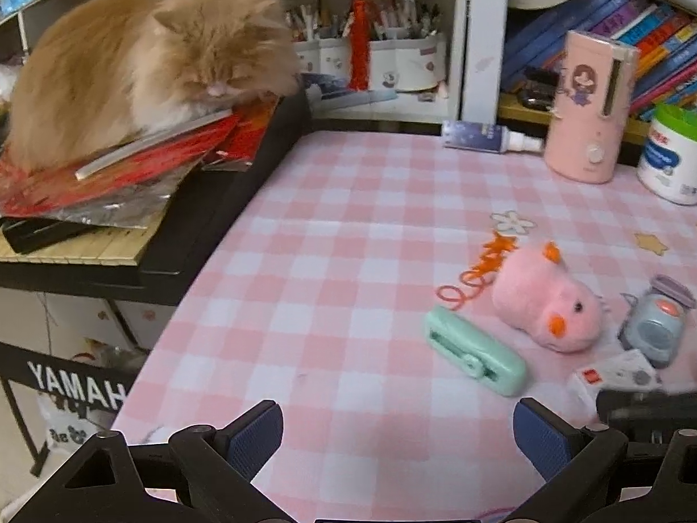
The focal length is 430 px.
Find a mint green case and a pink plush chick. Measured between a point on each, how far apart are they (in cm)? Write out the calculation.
Mint green case: pixel (474, 357), depth ≈ 23.9 cm
Pink plush chick: pixel (548, 302), depth ≈ 24.6 cm
Gap across the image ≈ 5.7 cm
Depth gap = 24.6 − 23.9 = 0.7 cm
Straight-line distance = √(gap across the image² + depth gap²) = √(5.7² + 0.7²) = 5.7 cm
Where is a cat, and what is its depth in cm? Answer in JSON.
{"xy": [142, 58], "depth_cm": 32.4}
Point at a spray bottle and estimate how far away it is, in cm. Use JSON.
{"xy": [489, 138], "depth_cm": 46.9}
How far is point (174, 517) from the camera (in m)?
0.06
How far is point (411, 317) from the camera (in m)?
0.29
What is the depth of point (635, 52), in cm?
34.4
